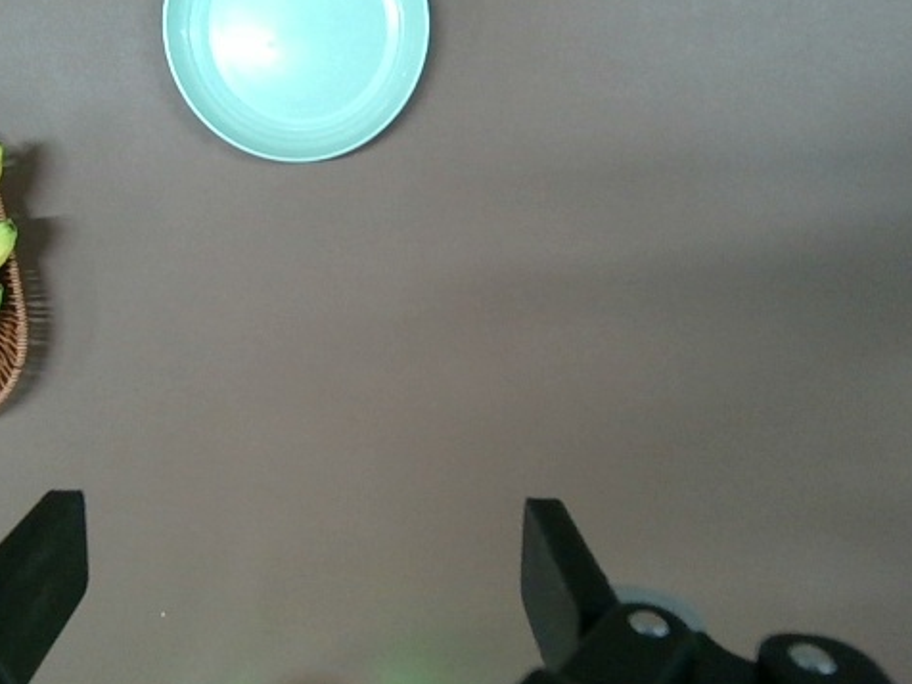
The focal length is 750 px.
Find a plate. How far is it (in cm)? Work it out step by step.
Location: (294, 22)
Edges: (163, 23), (430, 23)
Size in pixels = 430 - 163 = 267 px
True size ~ 19.9 cm
Distance = focal length * true size / size in pixels = 750 * 19.9 / 267 = 55.9 cm
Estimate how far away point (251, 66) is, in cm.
57.6
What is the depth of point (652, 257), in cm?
61.1
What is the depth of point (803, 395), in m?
0.635
